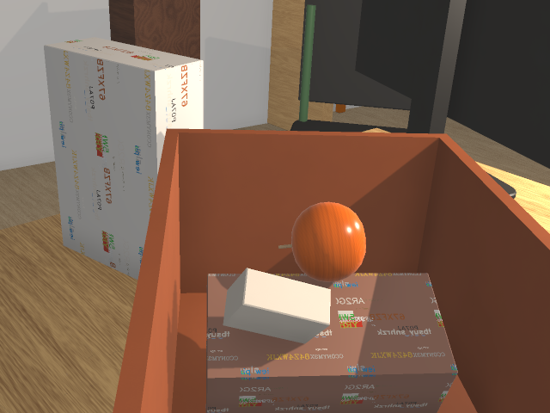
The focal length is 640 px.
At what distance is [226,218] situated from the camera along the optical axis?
0.61 m

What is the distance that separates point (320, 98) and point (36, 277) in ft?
4.92

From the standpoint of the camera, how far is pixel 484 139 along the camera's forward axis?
3.48 m

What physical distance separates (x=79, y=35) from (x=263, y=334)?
8.442ft

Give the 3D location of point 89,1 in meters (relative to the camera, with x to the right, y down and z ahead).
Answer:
(-0.781, -0.865, 2.716)

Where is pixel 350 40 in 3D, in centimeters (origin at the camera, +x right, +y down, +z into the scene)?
(22.9, -50.3, 195.8)

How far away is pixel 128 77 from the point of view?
0.57 m

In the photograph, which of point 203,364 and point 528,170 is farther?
point 528,170

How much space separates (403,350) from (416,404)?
50 mm

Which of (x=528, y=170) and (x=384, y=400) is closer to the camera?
(x=384, y=400)

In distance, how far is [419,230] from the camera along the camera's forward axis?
0.63 meters

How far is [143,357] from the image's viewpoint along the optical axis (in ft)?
0.94

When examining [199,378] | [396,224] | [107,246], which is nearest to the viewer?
[199,378]

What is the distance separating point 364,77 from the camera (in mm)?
1996

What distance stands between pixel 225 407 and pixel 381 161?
26.7cm

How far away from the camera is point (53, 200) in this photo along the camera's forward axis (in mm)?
2515

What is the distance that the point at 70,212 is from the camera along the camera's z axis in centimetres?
69.0
